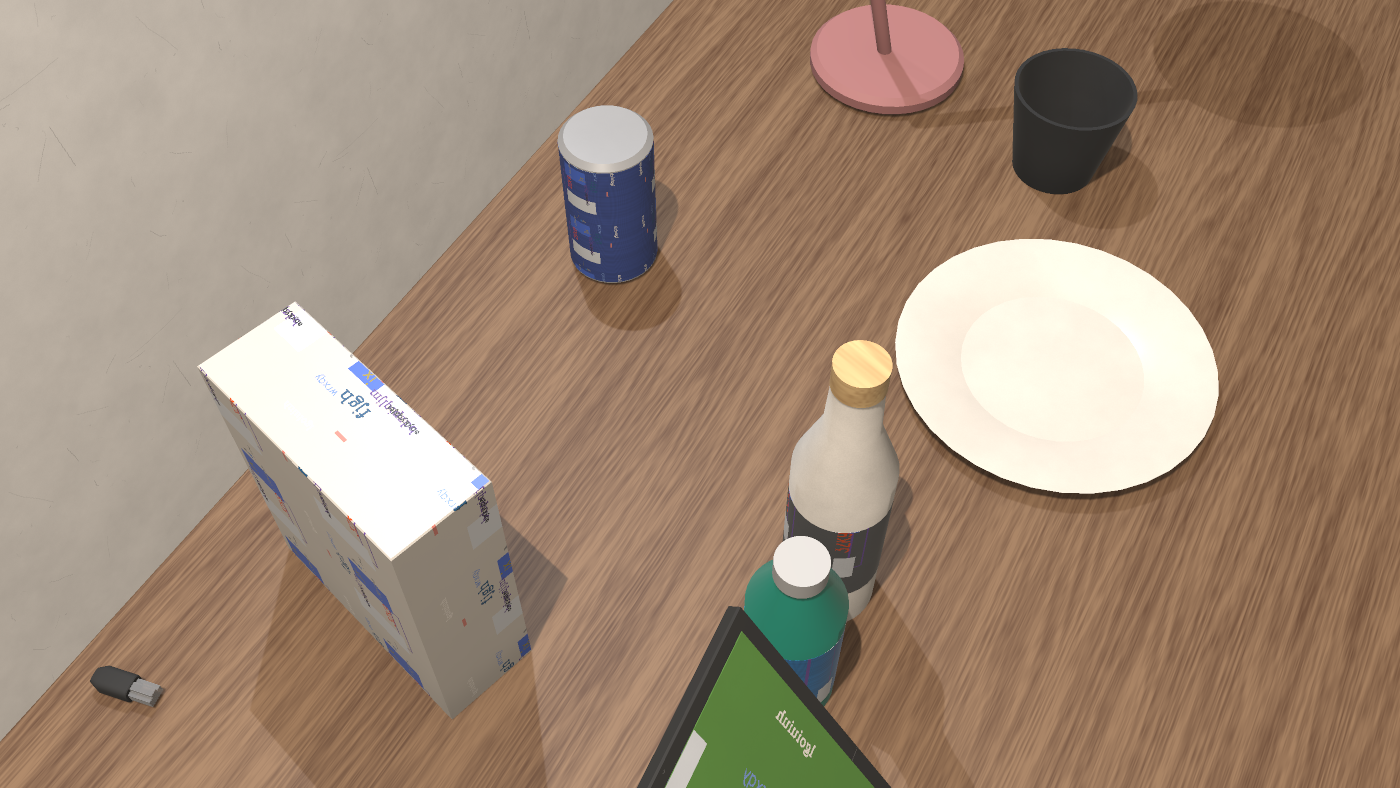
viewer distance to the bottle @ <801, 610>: 0.70 m
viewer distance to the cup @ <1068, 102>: 1.06 m
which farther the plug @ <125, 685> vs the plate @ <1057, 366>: The plate
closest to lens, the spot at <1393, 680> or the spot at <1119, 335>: The spot at <1393, 680>
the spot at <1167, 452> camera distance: 0.89 m
